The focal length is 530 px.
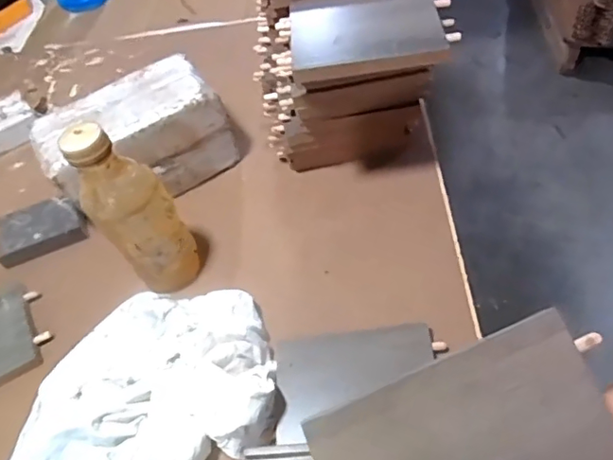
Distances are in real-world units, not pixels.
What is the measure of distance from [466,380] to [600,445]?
78mm

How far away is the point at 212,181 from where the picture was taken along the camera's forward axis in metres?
0.717

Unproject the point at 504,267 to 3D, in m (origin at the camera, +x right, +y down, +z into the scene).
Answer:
(0.583, 0.109, 1.492)

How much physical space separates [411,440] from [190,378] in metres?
0.288

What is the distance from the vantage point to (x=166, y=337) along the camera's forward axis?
0.520 m

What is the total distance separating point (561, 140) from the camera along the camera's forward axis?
71.35 inches

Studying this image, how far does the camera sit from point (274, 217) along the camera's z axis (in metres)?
0.662

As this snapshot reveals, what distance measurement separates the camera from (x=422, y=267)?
0.586 meters

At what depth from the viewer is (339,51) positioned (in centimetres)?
51.1

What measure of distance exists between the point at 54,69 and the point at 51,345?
0.544 m

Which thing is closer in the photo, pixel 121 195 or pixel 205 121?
pixel 121 195

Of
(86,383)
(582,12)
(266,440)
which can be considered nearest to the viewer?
(266,440)

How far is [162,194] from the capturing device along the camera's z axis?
0.551 meters

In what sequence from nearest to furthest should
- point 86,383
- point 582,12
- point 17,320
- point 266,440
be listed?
point 266,440 < point 86,383 < point 17,320 < point 582,12

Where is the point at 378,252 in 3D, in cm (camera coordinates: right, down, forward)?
(8.6, 2.5, 60.4)

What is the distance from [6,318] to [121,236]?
0.641 feet

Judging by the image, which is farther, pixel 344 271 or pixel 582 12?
pixel 582 12

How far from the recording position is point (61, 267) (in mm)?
667

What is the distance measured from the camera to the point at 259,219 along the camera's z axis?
662mm

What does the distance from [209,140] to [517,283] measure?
109.4 cm

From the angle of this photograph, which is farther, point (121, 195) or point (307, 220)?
point (307, 220)

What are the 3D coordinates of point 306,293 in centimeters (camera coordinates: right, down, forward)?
(0.2, 7.0, 58.6)

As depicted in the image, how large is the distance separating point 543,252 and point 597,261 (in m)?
0.159
